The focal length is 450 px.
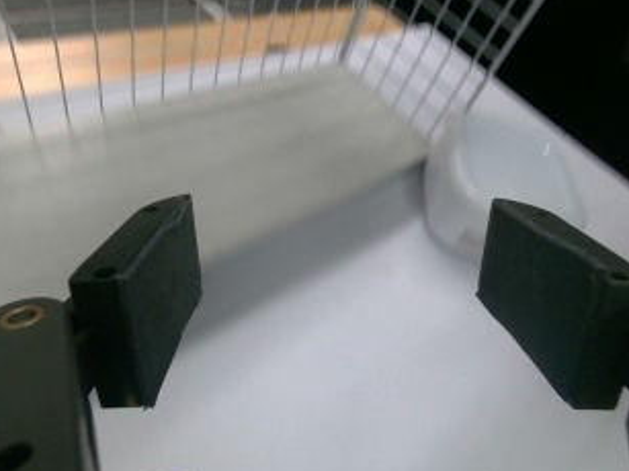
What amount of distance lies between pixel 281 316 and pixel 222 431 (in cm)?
8.0

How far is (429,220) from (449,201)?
35mm

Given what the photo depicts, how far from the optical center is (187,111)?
0.365 m

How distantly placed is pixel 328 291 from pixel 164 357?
230mm

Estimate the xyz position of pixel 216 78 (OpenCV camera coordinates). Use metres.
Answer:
(-0.088, -0.140, 0.396)

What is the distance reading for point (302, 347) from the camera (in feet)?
0.926

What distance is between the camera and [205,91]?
389 mm

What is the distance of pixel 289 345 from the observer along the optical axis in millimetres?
281

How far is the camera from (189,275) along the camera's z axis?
0.343 ft

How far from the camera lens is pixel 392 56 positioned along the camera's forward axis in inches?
22.23

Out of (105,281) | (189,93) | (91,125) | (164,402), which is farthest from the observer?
(189,93)

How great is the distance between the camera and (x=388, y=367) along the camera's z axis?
29.2 centimetres

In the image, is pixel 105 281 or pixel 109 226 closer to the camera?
pixel 105 281

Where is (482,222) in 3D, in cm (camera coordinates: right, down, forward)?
(12.6, -1.0, 33.5)

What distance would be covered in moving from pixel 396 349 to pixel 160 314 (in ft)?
0.787

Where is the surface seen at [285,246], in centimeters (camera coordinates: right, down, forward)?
(-2.1, 0.8, 32.8)

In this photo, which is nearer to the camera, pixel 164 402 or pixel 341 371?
pixel 164 402

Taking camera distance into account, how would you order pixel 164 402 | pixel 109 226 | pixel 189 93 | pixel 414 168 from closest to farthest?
1. pixel 164 402
2. pixel 109 226
3. pixel 189 93
4. pixel 414 168

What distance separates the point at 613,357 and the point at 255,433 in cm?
20.8

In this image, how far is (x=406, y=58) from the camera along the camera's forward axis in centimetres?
57.6

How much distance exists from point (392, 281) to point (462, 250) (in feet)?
0.236

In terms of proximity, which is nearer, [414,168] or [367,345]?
[367,345]

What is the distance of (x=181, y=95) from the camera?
1.230ft
